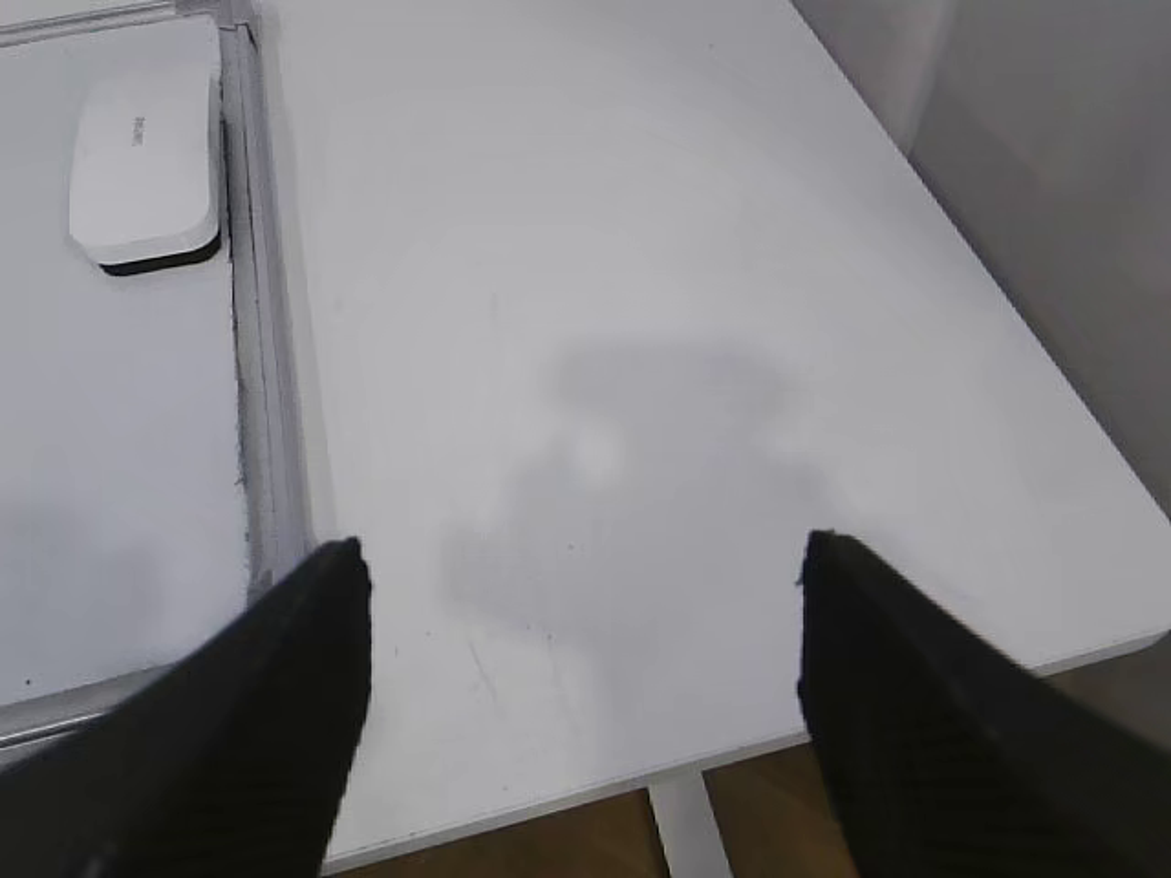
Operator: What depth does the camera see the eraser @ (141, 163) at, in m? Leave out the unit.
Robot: 0.42
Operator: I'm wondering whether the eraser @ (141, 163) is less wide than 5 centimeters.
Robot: No.
